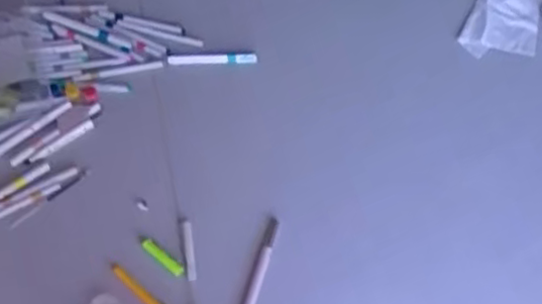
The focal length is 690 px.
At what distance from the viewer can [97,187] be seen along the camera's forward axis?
919 mm

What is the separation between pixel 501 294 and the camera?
91.8 cm

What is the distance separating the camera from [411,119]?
1.056m

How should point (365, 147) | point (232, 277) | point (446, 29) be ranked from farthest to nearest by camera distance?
point (446, 29) → point (365, 147) → point (232, 277)

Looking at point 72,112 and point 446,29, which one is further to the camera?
point 446,29

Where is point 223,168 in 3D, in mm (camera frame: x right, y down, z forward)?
(-64, 22, 931)

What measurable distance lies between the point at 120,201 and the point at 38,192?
108 mm

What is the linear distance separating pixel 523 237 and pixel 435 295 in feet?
0.550

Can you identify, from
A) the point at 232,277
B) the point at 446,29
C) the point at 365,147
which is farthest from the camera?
the point at 446,29

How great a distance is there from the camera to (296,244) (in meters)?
0.886

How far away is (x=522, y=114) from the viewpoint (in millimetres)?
1048

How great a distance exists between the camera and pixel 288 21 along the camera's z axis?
1086mm

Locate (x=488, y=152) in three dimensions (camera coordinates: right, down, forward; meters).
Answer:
(0.328, 0.000, 1.047)

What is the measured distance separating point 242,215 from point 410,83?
1.160 feet

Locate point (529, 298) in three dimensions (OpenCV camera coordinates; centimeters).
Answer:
(34.5, 19.6, 92.2)

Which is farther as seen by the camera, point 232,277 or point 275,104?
point 275,104

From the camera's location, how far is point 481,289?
912 millimetres

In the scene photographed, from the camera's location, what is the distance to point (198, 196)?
913 millimetres

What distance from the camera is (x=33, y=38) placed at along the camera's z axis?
0.983 metres

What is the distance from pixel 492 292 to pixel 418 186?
171mm

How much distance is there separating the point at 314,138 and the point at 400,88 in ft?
0.670

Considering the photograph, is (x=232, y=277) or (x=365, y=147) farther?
(x=365, y=147)

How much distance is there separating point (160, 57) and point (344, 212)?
1.119 feet
